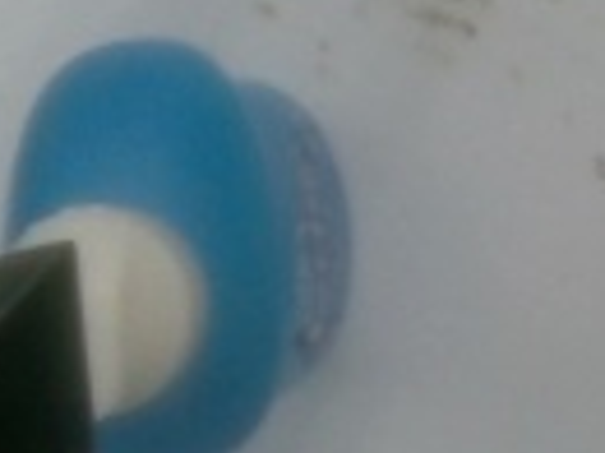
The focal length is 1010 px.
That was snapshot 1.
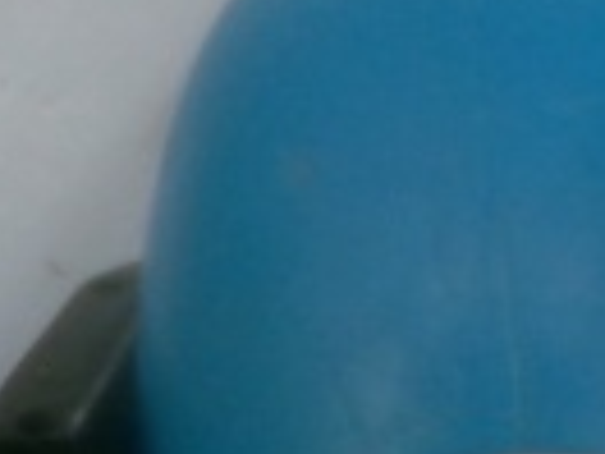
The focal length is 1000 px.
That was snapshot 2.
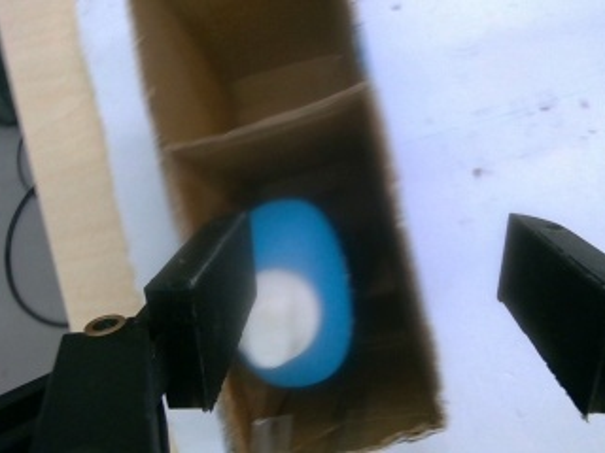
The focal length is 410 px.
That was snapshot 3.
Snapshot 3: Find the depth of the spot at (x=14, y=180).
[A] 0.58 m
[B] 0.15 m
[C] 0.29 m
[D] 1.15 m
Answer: D
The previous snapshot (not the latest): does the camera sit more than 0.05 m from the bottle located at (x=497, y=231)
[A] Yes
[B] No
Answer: A
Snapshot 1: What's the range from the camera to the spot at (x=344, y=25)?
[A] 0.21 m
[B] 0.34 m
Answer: B
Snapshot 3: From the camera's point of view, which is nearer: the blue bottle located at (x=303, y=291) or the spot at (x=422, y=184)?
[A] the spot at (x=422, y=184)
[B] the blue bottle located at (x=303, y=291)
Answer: B
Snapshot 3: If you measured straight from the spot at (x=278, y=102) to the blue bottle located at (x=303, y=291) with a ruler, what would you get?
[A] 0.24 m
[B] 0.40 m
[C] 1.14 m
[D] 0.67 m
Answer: A
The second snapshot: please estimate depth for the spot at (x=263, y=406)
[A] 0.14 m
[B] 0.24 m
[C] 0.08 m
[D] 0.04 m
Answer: C
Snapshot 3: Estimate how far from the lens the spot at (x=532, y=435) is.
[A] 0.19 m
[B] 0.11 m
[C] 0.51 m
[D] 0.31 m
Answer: D
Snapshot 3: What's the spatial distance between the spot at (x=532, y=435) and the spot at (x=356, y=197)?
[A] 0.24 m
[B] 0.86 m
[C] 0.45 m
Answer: A
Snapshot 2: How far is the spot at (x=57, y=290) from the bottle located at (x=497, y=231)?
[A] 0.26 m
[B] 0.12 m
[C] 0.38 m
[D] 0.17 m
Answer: D
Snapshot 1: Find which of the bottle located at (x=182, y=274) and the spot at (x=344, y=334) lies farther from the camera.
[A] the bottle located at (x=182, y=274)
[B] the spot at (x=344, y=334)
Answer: B
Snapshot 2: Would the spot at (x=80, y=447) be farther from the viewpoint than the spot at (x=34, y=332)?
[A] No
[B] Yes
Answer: A
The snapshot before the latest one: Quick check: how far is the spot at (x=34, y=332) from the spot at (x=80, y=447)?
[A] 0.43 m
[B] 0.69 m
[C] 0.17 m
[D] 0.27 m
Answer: C
